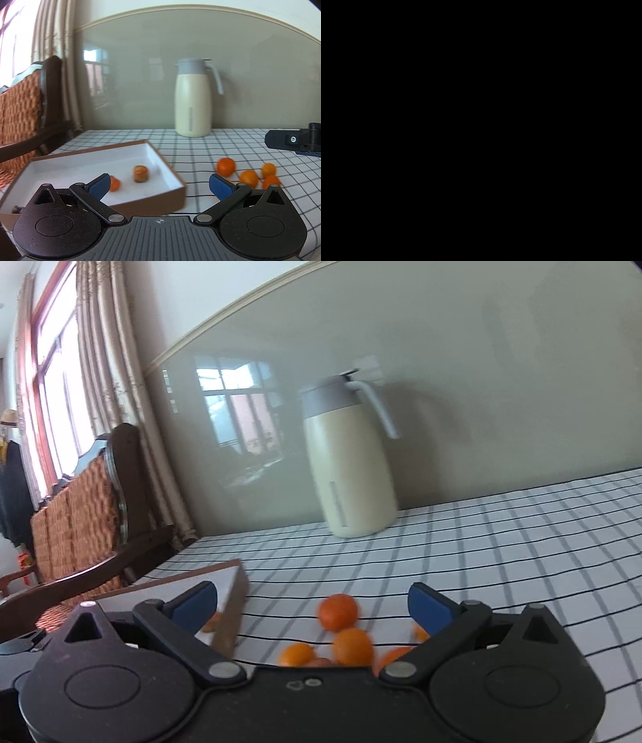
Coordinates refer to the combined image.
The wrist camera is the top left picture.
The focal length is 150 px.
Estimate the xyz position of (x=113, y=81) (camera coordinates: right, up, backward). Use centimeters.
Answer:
(-21.2, 26.0, -61.4)

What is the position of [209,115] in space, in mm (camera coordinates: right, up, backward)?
(171, 81, -500)

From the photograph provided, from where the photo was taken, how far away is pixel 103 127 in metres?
0.691

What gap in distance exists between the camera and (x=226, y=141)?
0.454m

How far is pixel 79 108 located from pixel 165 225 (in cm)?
76.7

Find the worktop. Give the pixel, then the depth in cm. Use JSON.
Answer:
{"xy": [230, 144], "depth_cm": 43.0}

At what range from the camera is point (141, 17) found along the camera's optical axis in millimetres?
502

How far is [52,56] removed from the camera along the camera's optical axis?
48.6cm

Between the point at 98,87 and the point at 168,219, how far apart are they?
2.295 feet

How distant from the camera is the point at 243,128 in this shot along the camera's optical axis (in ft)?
1.844

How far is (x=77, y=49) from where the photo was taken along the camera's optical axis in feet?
1.890

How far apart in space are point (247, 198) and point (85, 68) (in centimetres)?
77.2

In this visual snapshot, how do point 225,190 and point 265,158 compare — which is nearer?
point 225,190

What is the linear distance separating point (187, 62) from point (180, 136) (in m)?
0.255

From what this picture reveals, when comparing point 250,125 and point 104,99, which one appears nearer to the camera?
point 250,125

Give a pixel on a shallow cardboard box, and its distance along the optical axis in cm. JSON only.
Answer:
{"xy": [171, 197], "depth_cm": 19.4}

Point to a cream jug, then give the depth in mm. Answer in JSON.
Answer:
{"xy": [192, 104], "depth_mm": 467}

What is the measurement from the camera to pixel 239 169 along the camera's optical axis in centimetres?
30.0

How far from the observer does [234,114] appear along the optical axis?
0.586m

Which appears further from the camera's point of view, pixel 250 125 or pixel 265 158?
pixel 250 125
